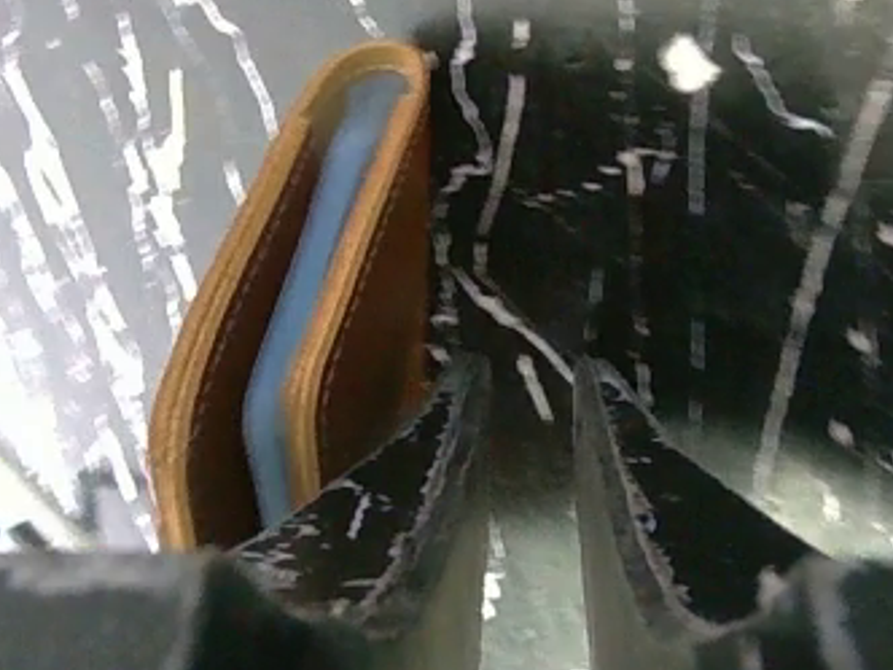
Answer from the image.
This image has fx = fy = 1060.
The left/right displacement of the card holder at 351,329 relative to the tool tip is 0.9 in left.
